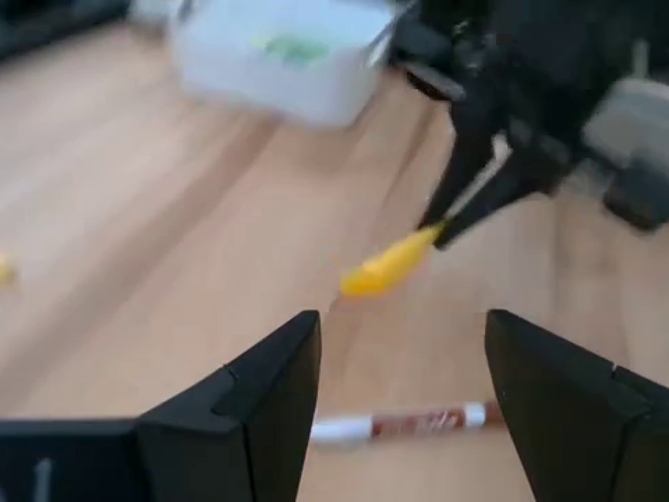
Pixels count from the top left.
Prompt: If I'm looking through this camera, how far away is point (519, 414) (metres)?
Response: About 0.09 m

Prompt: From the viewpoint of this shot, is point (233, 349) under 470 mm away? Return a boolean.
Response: True

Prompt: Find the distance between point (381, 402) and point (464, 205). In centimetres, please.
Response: About 12 cm

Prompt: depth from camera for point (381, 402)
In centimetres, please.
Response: About 24 cm

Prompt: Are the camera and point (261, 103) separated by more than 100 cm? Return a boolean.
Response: False

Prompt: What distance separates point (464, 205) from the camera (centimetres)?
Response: About 26 cm

